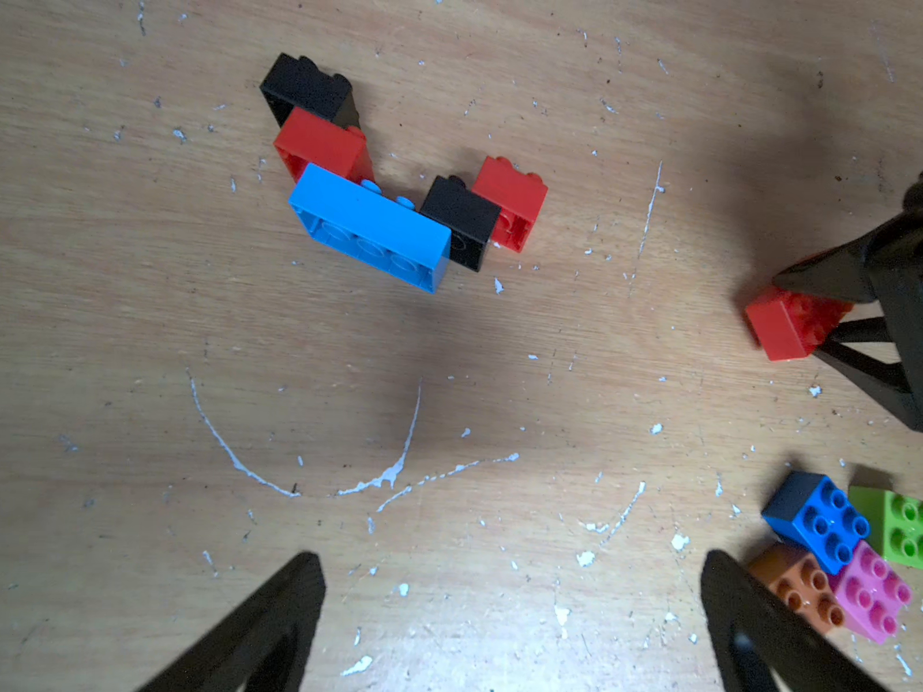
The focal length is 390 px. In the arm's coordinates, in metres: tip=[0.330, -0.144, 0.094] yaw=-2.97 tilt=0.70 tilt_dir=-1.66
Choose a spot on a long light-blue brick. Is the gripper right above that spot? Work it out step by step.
Long light-blue brick: pixel (364, 231)
Where the gripper would land: (461, 507)
Gap right in the picture ~ -0.045 m
Gap up in the picture ~ 0.107 m
Picture right, in the arm's axes = (cos(yaw), sin(yaw)) = (cos(-2.97), sin(-2.97)) = (-0.985, -0.171)
Picture up, in the arm's axes = (-sin(yaw), cos(yaw)) = (0.171, -0.985)
Move = gap right * picture right + gap up * picture up = -0.045 * (-0.985, -0.171) + 0.107 * (0.171, -0.985) = (0.063, -0.098) m
New position = tip + move = (0.330, -0.144) + (0.063, -0.098) = (0.393, -0.242) m
Length of the move = sqrt(0.063**2 + (-0.098)**2) = 0.117 m
Lined up (within 0.02 m)? 0.117 >= 0.02, so no
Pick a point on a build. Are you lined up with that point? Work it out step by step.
Build: pixel (398, 228)
Where the gripper would land: (461, 507)
Gap right in the picture ~ -0.033 m
Gap up in the picture ~ 0.109 m
Picture right, in the arm's axes = (cos(yaw), sin(yaw)) = (cos(-2.97), sin(-2.97)) = (-0.985, -0.171)
Picture up, in the arm's axes = (-sin(yaw), cos(yaw)) = (0.171, -0.985)
Move = gap right * picture right + gap up * picture up = -0.033 * (-0.985, -0.171) + 0.109 * (0.171, -0.985) = (0.051, -0.102) m
New position = tip + move = (0.330, -0.144) + (0.051, -0.102) = (0.381, -0.246) m
Length of the move = sqrt(0.051**2 + (-0.102)**2) = 0.114 m
Lined up (within 0.02 m)? 0.114 >= 0.02, so no
